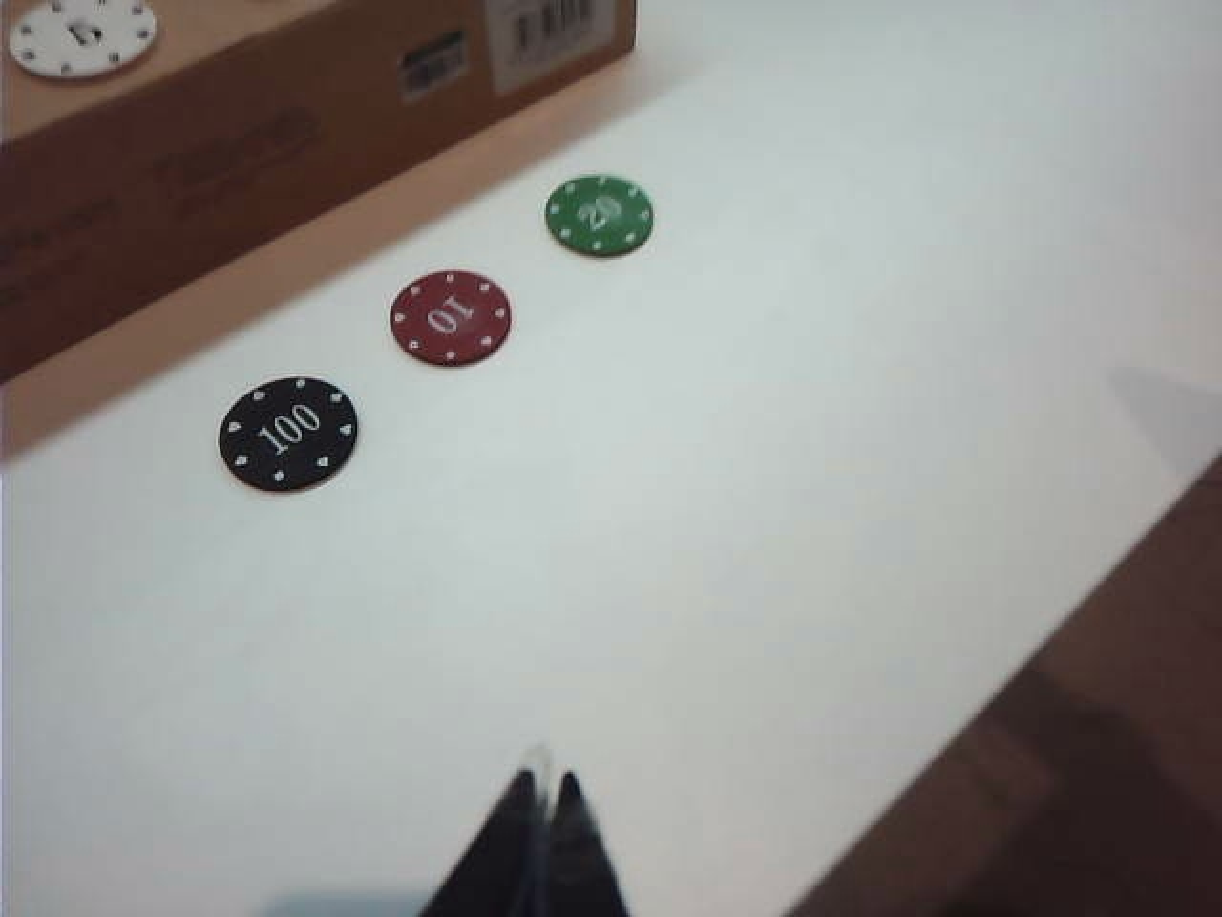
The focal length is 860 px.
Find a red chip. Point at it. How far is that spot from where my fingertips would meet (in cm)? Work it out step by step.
Where the fingertips would meet: at (542, 808), depth ≈ 9.5 cm
Red chip: at (451, 314), depth ≈ 28.0 cm
Ahead = object depth - fingertip depth = 28.0 - 9.5 = 18.5 cm
Right of the fingertips ≈ -4.8 cm
Down from the fingertips ≈ -8.5 cm
Distance = √(ahead² + right² + down²) = √(18.5² + (-4.8)² + (-8.5)²) = 20.9 cm
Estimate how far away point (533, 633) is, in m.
0.227
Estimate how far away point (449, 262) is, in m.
0.294
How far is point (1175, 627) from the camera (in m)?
0.237
